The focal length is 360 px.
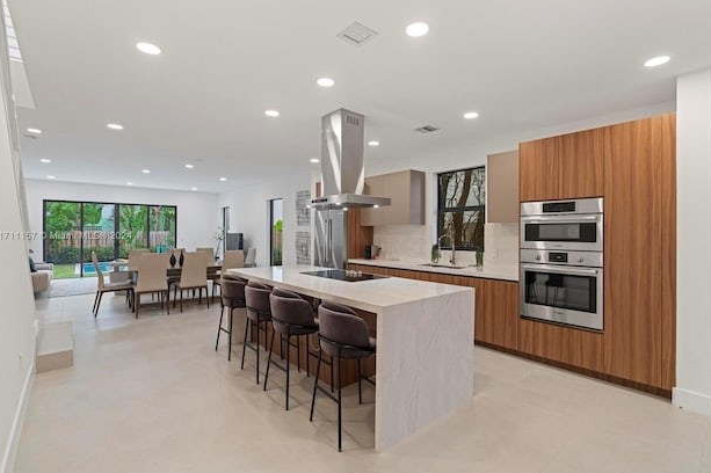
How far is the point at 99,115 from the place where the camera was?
13.1 feet

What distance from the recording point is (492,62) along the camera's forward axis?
2.70 m

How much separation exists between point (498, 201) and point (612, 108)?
142cm

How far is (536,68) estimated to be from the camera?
2799mm

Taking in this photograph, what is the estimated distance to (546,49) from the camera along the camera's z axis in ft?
8.20

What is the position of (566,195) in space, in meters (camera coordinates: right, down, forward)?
(2.04, -0.40, 3.51)

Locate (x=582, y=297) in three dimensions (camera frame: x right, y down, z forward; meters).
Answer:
(2.14, 0.57, 3.42)

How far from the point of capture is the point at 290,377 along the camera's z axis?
10.9 feet

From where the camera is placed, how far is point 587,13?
2094 mm

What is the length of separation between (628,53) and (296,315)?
3.02 meters

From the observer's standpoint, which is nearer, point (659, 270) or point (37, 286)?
point (659, 270)

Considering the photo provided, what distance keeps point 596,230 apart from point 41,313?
771 centimetres

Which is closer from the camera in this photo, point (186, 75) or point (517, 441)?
point (517, 441)

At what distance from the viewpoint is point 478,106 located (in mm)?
3614

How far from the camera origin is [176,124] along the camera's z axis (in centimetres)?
434

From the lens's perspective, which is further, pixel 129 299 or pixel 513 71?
pixel 129 299

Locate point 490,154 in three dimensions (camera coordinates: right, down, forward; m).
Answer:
(1.69, -1.03, 4.58)

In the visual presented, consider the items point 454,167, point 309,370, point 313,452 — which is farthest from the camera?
point 454,167

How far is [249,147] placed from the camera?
5.52 meters

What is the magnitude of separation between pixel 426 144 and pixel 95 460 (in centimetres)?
472

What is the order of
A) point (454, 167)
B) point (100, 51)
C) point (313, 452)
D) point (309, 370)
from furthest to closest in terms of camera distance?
point (454, 167)
point (309, 370)
point (100, 51)
point (313, 452)

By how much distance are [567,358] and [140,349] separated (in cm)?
447

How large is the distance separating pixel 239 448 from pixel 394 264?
3369 mm
